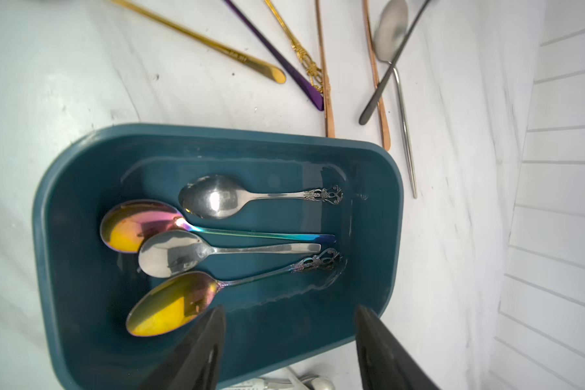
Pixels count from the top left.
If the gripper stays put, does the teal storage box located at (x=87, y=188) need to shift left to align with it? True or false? false
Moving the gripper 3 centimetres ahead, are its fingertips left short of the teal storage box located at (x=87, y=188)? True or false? true
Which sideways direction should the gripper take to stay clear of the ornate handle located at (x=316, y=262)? left
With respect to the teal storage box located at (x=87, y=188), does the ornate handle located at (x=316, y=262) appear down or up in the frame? down
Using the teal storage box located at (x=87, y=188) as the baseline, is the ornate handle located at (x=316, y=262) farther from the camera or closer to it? farther
